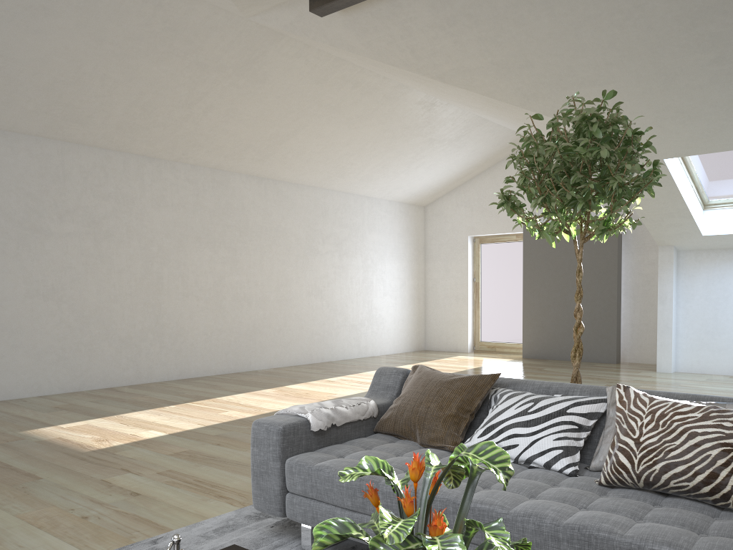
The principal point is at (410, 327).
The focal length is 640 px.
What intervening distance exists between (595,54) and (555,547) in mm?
4790

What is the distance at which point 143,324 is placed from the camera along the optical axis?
7.76 meters

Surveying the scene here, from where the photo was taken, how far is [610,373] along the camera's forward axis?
8.59 meters

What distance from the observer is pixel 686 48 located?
5146mm

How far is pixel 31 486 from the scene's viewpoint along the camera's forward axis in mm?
3585

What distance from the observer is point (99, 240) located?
7.31m

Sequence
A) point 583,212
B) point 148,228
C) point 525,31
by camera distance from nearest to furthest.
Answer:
point 583,212, point 525,31, point 148,228

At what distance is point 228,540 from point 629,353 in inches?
329

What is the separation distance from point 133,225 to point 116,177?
0.58m

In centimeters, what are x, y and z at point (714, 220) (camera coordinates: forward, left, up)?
(799, -383, 135)

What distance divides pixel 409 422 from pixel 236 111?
577cm

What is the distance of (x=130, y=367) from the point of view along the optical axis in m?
7.64

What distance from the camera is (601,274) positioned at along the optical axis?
9.85 meters

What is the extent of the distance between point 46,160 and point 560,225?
614 cm

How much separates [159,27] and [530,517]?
5.74 metres

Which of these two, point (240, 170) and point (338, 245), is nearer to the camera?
point (240, 170)

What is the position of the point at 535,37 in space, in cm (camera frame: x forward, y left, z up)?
(541, -106, 247)

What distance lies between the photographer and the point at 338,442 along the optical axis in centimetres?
288

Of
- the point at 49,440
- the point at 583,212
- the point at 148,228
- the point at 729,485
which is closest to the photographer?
the point at 729,485

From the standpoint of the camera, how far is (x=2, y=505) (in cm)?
327

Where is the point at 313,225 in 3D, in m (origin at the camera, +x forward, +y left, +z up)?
(9.95, 1.51, 1.61)

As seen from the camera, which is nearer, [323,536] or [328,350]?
[323,536]

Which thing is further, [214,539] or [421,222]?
[421,222]
